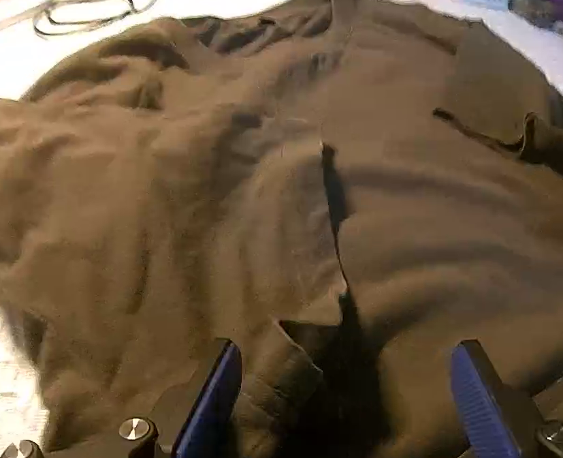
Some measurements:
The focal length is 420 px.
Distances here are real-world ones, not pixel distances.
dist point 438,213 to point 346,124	0.075m
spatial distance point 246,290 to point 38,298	0.080m
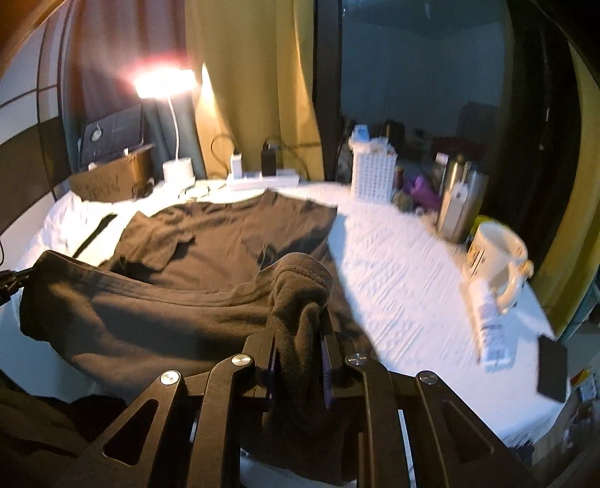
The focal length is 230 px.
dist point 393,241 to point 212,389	0.383m
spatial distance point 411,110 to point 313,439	0.694m
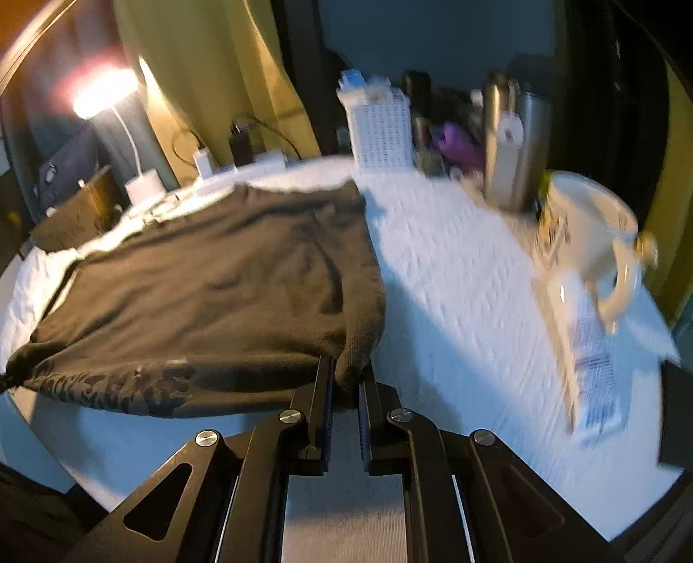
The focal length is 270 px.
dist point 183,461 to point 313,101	0.515m
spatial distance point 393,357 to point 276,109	0.472m
